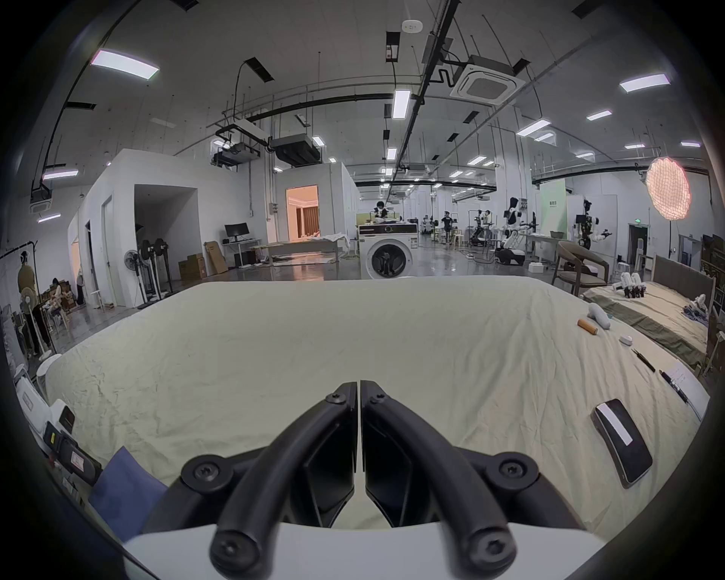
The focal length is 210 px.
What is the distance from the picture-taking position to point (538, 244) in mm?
4759

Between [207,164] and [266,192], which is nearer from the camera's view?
[207,164]

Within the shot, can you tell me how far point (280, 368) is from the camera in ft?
1.252

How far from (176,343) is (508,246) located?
5536 mm

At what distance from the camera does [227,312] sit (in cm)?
66.8

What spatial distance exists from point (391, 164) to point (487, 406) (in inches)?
354.97

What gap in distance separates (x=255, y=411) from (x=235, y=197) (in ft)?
23.696

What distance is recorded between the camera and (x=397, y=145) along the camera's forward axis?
7677 millimetres

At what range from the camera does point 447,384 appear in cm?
31.9

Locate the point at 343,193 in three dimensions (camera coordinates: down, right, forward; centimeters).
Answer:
(-317.6, -62.2, 659.1)

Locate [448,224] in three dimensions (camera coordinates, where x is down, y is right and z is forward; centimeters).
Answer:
(-233.4, 301.6, 694.2)

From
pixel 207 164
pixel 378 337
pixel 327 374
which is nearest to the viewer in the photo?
pixel 327 374

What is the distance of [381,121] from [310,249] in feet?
25.412

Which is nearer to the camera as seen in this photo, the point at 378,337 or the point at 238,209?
the point at 378,337

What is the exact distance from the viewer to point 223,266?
4993mm

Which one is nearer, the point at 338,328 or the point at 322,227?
the point at 338,328

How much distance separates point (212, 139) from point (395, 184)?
6.470 meters

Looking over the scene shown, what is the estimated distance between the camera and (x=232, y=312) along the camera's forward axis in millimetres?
665

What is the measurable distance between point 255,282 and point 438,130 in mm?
9712

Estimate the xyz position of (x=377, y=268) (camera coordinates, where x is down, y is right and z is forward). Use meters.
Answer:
(-0.225, 0.148, 2.203)

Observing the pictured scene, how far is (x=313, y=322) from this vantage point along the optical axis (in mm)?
577

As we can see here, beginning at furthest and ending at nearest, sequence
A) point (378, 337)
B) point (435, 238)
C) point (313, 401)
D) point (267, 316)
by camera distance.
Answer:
point (435, 238) > point (267, 316) > point (378, 337) > point (313, 401)

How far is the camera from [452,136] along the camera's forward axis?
7.111m
